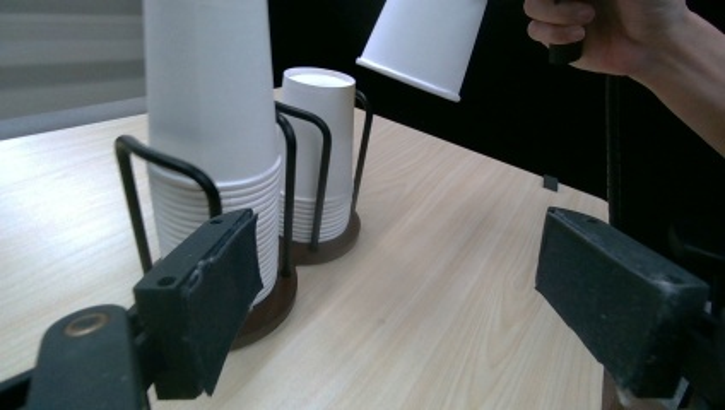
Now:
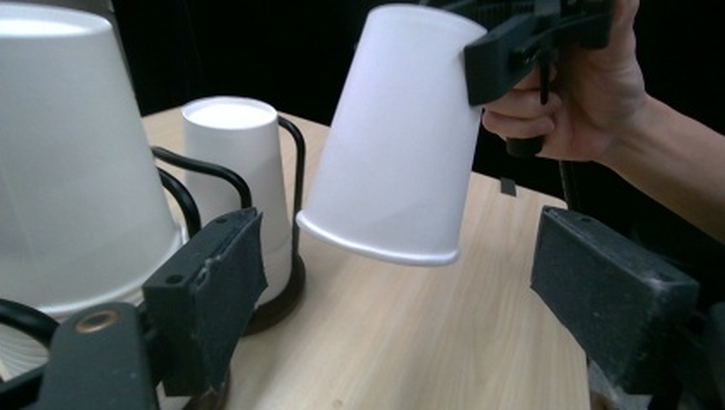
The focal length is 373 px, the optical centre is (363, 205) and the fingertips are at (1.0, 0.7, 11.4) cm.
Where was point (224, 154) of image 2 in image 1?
[314, 106]
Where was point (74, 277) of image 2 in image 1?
[222, 163]
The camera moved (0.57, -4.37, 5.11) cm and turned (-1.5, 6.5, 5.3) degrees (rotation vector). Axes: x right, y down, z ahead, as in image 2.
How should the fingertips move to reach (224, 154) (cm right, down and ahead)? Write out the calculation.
Same point in image 1: (314, 106)
Lens distortion: small
Without the rotation = (314, 106) rotated by (1.5, -6.5, -5.3) degrees = (260, 100)
Disparity in y = 100 - 154 = -54 px
Pixels from centre = 100 - 205 = -105 px
Depth = (focal length * move down - pixels from centre * move ahead) / disparity = (373 * (-4.37) - (-105) * 5.11) / (-54) = (-1630.01 - (-536.55)) / (-54) = -1093.46 / (-54) = 20.2 cm
Right of the camera = (x - centre x) * depth / focal length = (224 - 363) * 20.2 / 373 = -7.5 cm
Down from the camera = (y - centre y) * depth / focal length = (154 - 205) * 20.2 / 373 = -2.8 cm
Offset = (right, down, depth) - fingertips = (-7.5, -2.8, 20.2) - (1.0, 0.7, 11.4) = (-8.5, -3.5, 8.8) cm
If I closed now, would that point be between the fingertips? no
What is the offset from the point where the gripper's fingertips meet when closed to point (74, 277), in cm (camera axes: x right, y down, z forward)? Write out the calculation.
Same point in image 1: (222, 163)
Lens distortion: small
Without the rotation = (222, 163) rotated by (1.5, -6.5, -5.3) degrees = (167, 167)
Disparity in y = 167 - 277 = -110 px
Pixels from centre = 167 - 205 = -38 px
Depth = (focal length * move down - pixels from centre * move ahead) / disparity = (373 * (-4.37) - (-38) * 5.11) / (-110) = (-1630.01 - (-194.18)) / (-110) = -1435.83 / (-110) = 13.1 cm
Right of the camera ≈ -10.3 cm
Down from the camera ≈ 2.6 cm
Offset = (right, down, depth) - fingertips = (-10.3, 2.6, 13.1) - (1.0, 0.7, 11.4) = (-11.3, 1.9, 1.7) cm
If I closed now, would that point be between the fingertips? no
